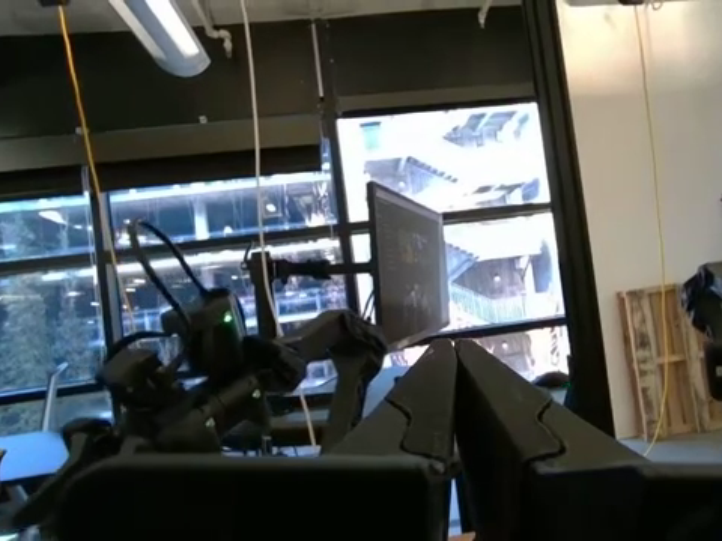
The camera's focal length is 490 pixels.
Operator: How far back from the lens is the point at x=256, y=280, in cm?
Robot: ~118.3 cm
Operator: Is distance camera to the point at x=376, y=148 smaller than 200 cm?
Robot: nope
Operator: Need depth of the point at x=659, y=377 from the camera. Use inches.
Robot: ~123.1 in
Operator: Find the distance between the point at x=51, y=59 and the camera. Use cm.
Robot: ~324.1 cm
